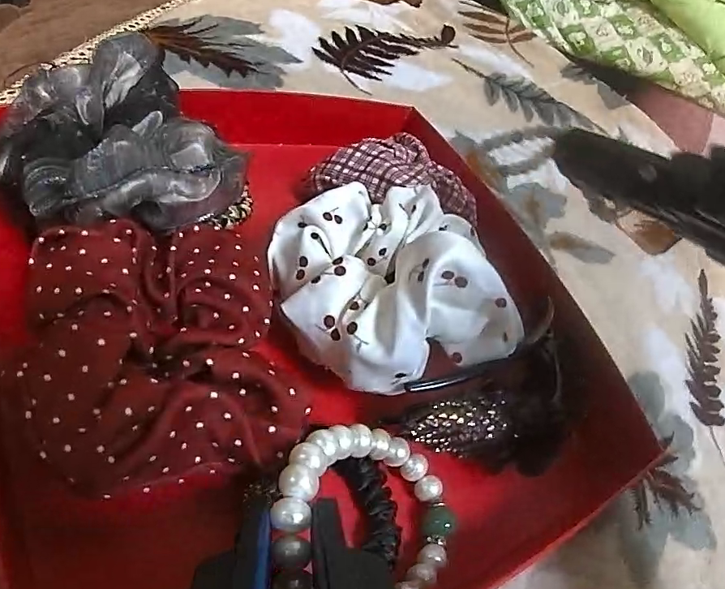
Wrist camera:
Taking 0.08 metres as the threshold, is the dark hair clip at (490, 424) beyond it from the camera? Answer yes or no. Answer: Yes
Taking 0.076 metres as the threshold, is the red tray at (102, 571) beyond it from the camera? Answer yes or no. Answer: Yes
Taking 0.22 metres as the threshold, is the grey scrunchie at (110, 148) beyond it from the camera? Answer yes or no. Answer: No
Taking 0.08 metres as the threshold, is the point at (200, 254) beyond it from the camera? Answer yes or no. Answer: Yes
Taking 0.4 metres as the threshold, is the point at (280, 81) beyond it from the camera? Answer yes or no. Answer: No
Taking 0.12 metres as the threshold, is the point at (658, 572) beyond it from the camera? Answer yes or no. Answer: Yes
